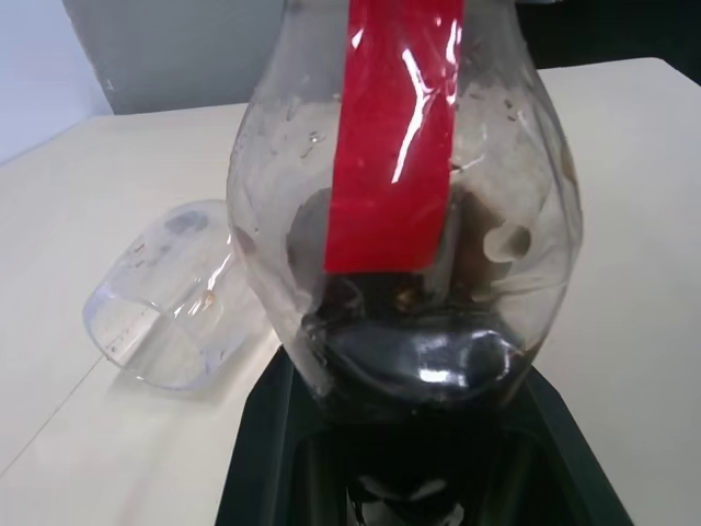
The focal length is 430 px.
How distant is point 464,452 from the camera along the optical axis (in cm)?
6.3

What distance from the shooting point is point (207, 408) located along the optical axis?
0.694 ft

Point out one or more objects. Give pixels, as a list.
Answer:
- clear bowl (164, 318)
- little dark drink (423, 367)
- red strip (394, 133)

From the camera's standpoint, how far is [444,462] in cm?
6.3

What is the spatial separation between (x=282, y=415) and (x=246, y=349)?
0.18 metres

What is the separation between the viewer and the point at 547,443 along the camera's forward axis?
0.06 metres

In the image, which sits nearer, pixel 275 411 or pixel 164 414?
pixel 275 411

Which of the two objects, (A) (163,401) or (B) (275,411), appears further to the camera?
(A) (163,401)

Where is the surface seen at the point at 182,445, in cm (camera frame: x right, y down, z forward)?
(-7.7, 8.2, 19.8)

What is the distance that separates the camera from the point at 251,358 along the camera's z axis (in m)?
0.23

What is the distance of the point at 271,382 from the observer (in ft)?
0.23

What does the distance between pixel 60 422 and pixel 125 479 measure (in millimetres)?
61

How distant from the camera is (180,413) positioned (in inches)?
8.35

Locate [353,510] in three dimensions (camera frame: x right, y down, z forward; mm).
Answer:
(1, 37, 66)

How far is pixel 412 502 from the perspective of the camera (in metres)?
0.07

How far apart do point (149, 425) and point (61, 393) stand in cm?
6.8
